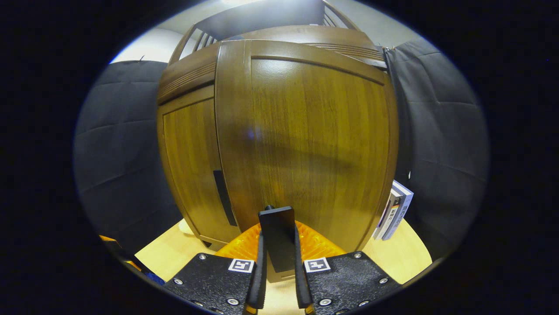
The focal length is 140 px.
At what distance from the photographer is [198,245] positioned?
42.1cm

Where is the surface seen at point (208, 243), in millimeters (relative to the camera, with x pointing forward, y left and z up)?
(410, 289, -375)

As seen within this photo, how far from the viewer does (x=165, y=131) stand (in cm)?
25.7

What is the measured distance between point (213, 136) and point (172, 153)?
15.0 cm

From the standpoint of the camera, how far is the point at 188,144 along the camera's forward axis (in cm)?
25.3

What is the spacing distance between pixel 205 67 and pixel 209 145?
0.191 meters

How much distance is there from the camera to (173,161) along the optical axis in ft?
0.913

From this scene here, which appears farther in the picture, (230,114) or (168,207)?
(168,207)

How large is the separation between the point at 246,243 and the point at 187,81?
13.53 inches

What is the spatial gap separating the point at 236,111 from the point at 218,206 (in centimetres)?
25.9

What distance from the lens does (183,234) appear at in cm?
48.0

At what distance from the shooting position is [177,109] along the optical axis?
234 mm

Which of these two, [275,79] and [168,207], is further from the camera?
[168,207]

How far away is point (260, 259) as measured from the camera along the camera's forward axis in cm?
7.2

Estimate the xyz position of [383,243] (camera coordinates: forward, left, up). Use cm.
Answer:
(33.1, -39.1, -35.6)

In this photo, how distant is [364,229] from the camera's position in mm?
231

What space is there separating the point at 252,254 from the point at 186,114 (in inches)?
11.94

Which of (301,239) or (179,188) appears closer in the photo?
(301,239)

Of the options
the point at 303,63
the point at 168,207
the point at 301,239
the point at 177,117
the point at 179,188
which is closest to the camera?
the point at 301,239

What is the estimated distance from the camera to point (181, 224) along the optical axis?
0.465m

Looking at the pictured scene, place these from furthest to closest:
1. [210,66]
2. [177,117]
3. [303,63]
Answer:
[177,117]
[210,66]
[303,63]

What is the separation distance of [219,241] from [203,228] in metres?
0.068

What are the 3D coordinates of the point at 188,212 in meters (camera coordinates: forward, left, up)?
(0.330, 0.281, -0.178)
